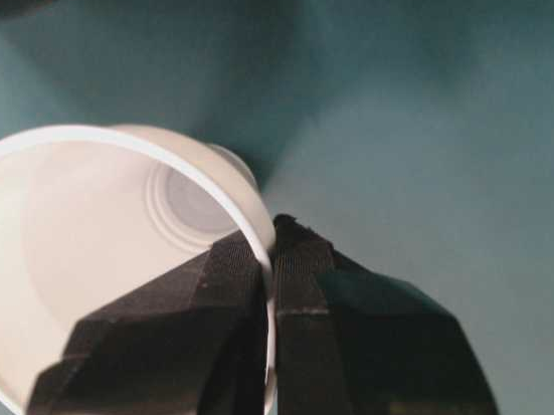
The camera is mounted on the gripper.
Depth order question: does the point at x=32, y=234 come after the point at x=516, y=39 going away from the camera? Write 1 for yes and 0 for no.

0

Where along the depth axis is the point at x=446, y=259, counting from the camera?

20.5 cm

What's the depth of the point at x=94, y=24 in this frame?

18.9 cm

Estimate the distance that separates the point at x=463, y=278 and the point at x=32, y=234.

13.5 cm

Tell me the distance between the camera and the point at x=298, y=112.

19.2 cm

If I'm looking through this camera, how far away is the point at x=463, y=278?

20.7 cm

Tell me the distance between the camera and the point at x=378, y=166.

19.6 cm

